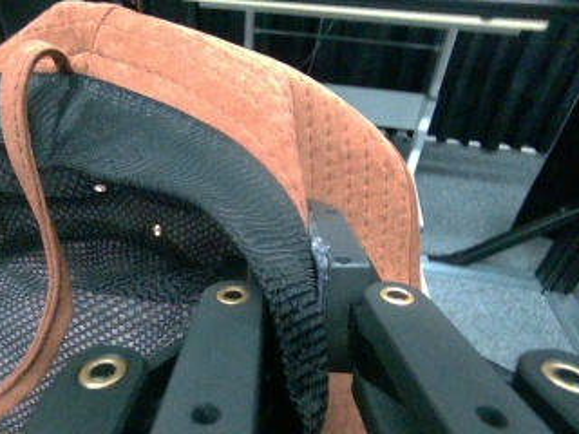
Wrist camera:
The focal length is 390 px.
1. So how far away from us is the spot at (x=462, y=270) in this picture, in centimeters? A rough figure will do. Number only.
133
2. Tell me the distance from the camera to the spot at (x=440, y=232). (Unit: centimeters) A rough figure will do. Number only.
150
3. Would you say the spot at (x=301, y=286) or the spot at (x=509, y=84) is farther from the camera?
spot at (x=509, y=84)
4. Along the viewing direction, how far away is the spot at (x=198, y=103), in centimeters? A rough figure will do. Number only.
10
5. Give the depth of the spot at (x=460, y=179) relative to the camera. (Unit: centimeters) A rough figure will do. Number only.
184
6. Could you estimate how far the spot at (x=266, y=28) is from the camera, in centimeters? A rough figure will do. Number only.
162
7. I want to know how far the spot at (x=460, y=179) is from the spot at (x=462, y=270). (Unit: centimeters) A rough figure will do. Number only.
64
